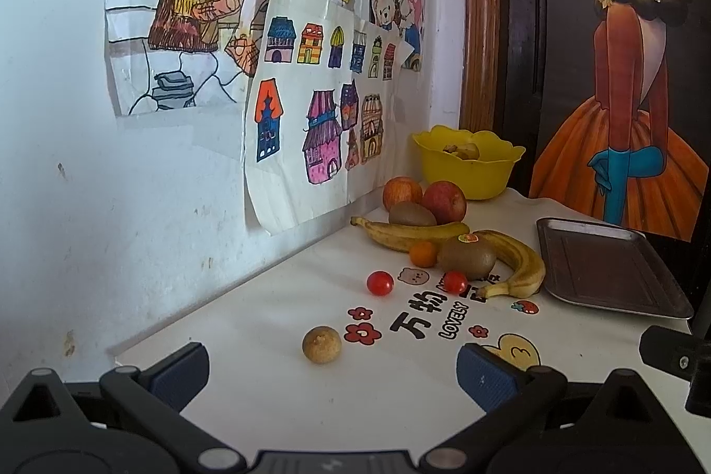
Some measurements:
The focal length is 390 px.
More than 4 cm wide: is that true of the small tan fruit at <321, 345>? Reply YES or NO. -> NO
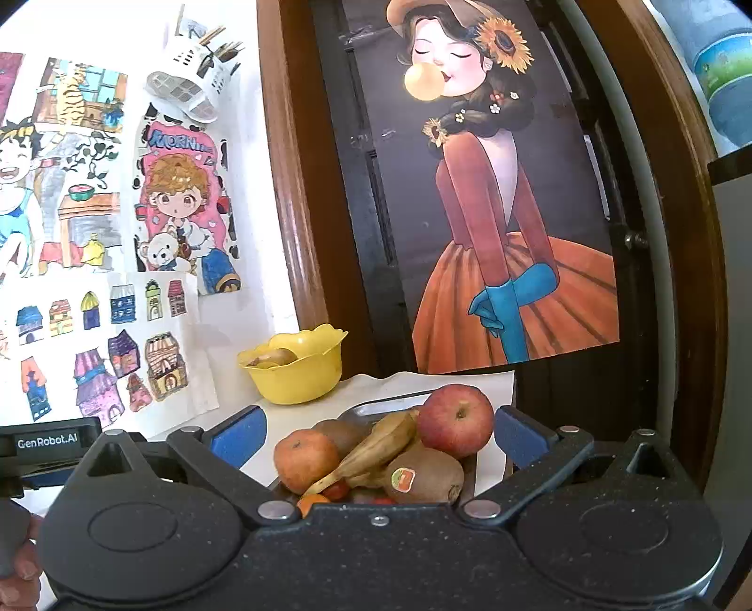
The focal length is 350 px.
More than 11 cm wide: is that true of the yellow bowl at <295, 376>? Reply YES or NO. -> YES
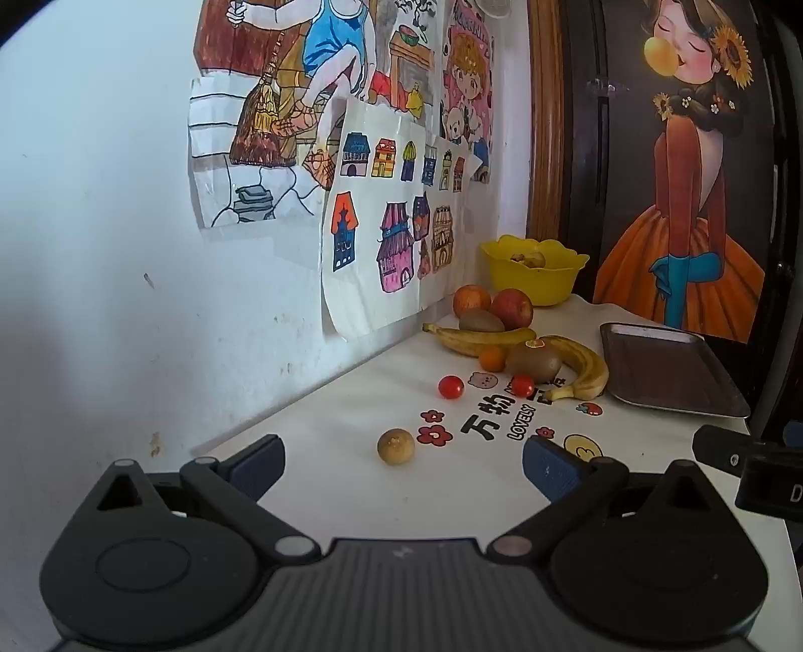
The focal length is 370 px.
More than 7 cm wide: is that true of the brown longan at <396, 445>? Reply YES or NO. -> NO
